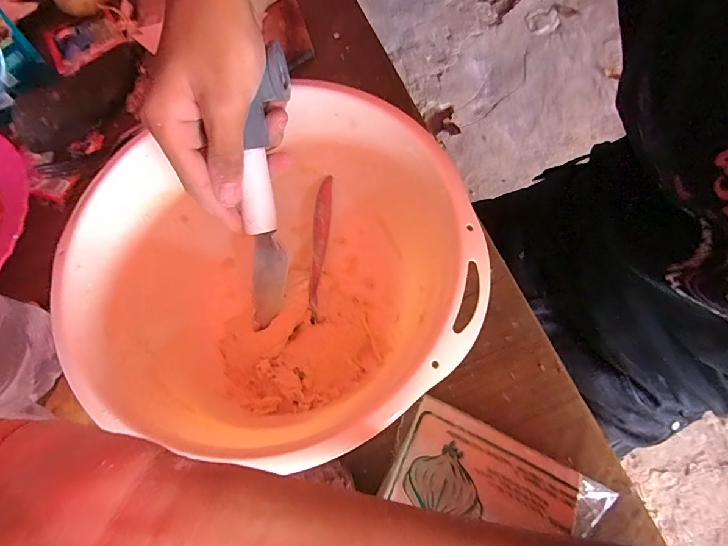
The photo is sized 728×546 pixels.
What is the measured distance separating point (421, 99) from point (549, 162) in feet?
1.516

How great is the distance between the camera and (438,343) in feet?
0.696

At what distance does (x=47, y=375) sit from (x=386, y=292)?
0.873 ft

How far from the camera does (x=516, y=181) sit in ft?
3.786

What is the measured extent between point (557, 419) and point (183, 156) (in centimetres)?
29.5

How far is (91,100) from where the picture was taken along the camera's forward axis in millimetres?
389

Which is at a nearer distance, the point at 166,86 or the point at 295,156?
the point at 166,86

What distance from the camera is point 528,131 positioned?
1249 millimetres

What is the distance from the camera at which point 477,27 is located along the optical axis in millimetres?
1467

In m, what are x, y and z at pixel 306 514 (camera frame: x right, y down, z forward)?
(-0.017, 0.072, 0.124)

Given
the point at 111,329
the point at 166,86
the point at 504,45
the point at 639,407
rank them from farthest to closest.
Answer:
the point at 504,45, the point at 639,407, the point at 111,329, the point at 166,86

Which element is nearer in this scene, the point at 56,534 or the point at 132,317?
the point at 56,534

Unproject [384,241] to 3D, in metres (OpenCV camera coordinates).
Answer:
(0.016, -0.025, 0.333)

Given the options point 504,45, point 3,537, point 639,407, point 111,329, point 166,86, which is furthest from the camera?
point 504,45

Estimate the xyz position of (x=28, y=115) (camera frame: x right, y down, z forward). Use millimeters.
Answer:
(-297, -139, 367)

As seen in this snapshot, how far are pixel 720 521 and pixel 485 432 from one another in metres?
0.987

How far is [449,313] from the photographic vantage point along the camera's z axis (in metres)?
0.217

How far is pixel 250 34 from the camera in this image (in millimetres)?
219

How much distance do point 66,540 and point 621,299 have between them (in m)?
0.405

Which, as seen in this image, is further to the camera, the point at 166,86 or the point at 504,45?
the point at 504,45

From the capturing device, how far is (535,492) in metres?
0.239

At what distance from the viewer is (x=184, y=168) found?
24.5 cm

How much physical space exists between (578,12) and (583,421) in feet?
5.314
